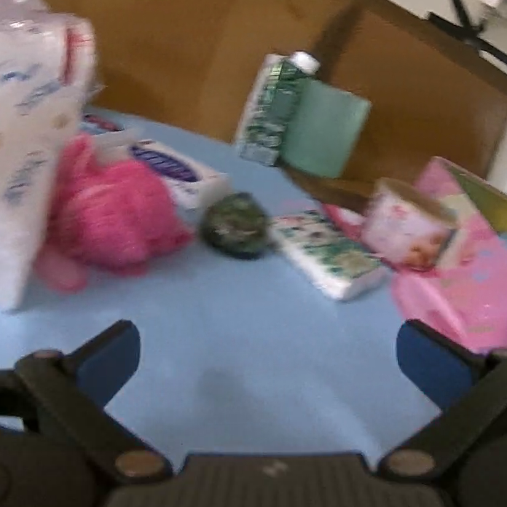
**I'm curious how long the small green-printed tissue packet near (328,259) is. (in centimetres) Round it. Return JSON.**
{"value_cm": 8}

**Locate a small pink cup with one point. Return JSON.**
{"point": [411, 228]}

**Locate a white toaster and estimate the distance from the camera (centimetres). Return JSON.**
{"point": null, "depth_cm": null}

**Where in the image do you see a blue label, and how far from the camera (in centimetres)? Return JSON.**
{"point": [184, 172], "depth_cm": 34}

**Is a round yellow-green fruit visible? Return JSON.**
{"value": false}

